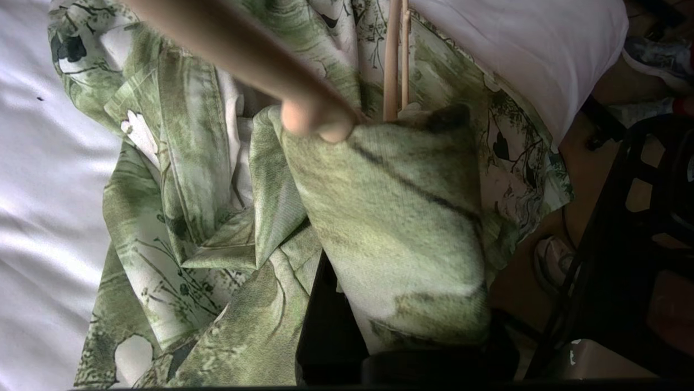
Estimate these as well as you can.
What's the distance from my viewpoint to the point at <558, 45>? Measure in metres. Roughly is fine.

around 0.35 m

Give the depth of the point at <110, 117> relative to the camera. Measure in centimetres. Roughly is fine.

around 22 cm

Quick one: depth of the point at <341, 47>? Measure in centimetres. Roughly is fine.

around 28 cm

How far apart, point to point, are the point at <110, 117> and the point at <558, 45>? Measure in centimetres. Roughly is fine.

around 39 cm

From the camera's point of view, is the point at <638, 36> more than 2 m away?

no

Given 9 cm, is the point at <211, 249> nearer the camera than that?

no

